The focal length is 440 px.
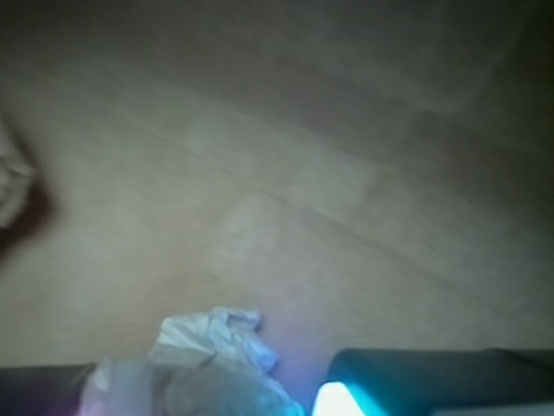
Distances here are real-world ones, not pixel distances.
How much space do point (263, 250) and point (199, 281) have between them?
0.012 metres

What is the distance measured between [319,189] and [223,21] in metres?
0.032

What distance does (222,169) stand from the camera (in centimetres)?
7.6

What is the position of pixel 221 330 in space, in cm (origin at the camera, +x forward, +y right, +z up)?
(6.8, -0.9, -1.9)

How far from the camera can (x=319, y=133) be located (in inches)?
2.94

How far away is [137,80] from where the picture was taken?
80 mm

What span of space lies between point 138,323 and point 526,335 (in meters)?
0.060

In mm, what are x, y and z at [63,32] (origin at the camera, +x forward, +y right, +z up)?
(82, -41, 35)

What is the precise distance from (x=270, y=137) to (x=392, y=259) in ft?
0.092

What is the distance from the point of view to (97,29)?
0.081 m

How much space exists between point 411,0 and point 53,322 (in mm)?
74

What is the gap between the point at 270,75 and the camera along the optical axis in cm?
7.5

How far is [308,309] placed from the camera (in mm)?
70

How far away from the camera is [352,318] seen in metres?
0.070

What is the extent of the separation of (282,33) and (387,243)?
0.037 m

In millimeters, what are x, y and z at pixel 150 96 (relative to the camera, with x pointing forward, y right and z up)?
(79, -23, 21)

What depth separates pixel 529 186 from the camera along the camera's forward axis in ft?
0.225

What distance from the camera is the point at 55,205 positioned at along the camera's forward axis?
7.5 centimetres
